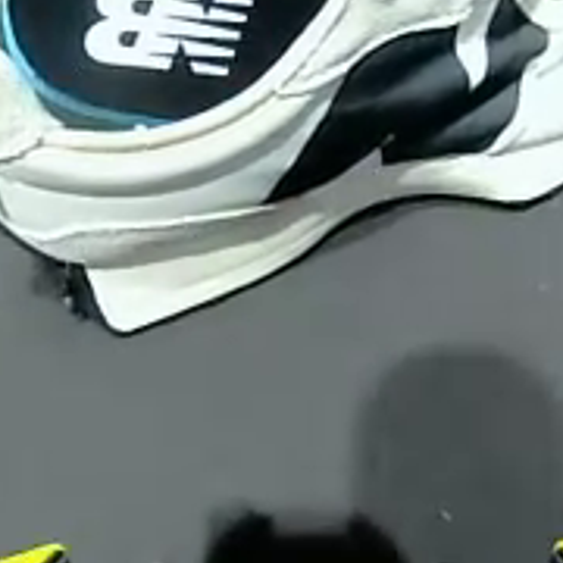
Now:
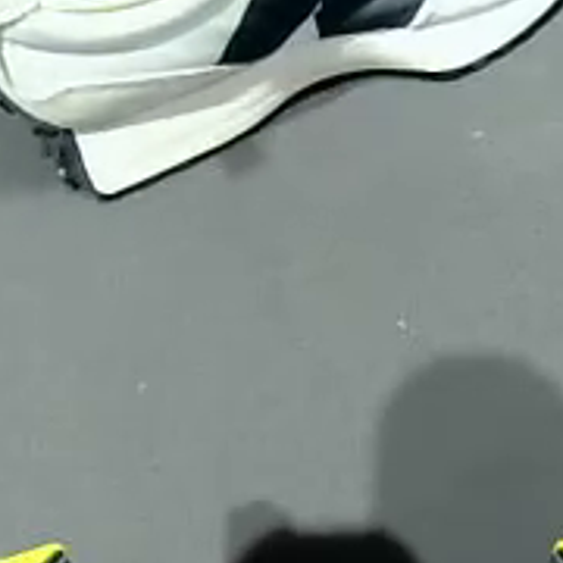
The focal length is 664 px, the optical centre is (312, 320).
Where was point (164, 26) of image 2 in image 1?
[199, 169]
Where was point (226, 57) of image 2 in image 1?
[273, 197]
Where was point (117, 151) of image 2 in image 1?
[136, 288]
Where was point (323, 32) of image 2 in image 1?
[387, 161]
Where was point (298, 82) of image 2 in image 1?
[349, 209]
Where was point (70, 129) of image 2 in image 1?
[81, 265]
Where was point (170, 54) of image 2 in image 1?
[205, 197]
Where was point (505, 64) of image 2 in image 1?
out of view
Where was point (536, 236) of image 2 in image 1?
out of view
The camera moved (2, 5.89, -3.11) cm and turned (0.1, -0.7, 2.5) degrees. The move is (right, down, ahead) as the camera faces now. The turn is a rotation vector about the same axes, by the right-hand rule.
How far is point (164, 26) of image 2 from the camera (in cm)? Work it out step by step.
Match in image 1: (199, 169)
Lens distortion: too large to triangulate
Estimated depth ~ 20.0 cm
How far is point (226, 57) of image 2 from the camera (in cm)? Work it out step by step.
Match in image 1: (273, 197)
Lens distortion: too large to triangulate
Estimated depth ~ 22.2 cm
